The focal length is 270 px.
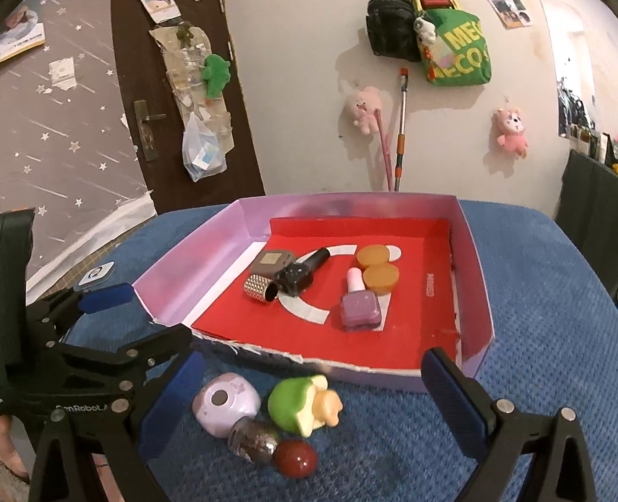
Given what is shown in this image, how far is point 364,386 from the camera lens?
0.581 ft

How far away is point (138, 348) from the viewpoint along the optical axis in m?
0.119

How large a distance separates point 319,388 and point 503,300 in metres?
0.205

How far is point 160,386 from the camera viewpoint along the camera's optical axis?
0.231ft

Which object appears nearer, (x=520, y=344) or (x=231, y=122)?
(x=520, y=344)

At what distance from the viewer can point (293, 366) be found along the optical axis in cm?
18.1

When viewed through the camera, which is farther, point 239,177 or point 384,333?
point 239,177

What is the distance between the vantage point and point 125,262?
469 millimetres

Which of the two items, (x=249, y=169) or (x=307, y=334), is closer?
(x=307, y=334)

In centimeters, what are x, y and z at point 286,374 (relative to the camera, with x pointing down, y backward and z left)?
(9.9, -19.7, 1.9)

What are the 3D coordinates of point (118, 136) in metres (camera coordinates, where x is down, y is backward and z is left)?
(-0.399, -0.656, 0.632)

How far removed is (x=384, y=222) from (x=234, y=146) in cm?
126.0

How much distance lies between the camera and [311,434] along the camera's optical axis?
14.9 cm

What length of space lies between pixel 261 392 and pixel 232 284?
163mm

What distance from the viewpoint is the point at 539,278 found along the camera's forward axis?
0.733ft

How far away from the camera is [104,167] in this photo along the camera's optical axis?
0.628 metres

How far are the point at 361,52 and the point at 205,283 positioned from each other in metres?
1.304
